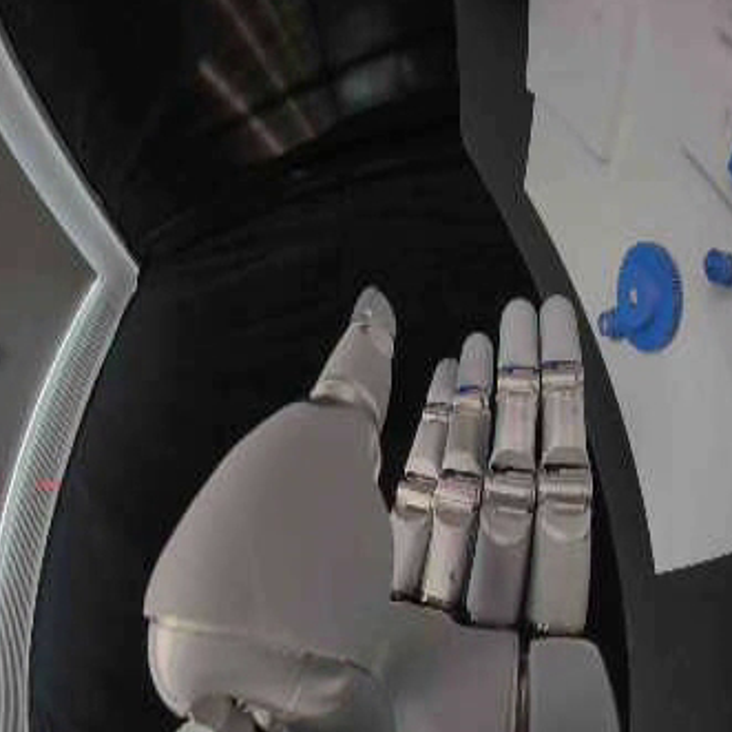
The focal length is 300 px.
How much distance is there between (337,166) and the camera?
121.0 centimetres

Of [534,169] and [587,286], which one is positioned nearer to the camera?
[587,286]

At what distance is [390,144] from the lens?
3.737ft

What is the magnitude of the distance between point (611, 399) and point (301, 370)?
70.7cm

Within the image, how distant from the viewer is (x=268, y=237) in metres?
1.169

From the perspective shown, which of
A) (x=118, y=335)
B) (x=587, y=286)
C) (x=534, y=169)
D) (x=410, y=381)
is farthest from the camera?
(x=118, y=335)

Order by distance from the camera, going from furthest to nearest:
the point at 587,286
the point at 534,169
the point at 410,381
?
1. the point at 410,381
2. the point at 534,169
3. the point at 587,286

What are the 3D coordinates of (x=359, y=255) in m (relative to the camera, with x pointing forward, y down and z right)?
(0.966, -0.293, -0.021)

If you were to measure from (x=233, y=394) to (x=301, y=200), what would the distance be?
0.779m

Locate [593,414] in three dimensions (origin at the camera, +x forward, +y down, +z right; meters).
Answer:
(0.245, 0.030, 0.227)

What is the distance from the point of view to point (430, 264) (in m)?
0.873

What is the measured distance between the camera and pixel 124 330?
123.5 centimetres

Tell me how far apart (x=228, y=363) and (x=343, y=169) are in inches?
31.83

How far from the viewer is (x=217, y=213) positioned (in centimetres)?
130.2

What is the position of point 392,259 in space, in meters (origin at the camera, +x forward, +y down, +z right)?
(0.918, -0.267, 0.082)

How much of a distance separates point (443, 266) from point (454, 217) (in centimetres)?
20.6

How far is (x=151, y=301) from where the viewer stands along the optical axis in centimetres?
126.0

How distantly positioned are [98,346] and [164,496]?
1.010 m

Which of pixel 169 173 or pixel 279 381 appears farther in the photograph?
pixel 169 173

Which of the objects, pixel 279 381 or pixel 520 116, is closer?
pixel 520 116

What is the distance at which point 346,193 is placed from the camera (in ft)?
3.842

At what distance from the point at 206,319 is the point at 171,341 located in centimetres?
18.7

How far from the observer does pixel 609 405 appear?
0.221 meters
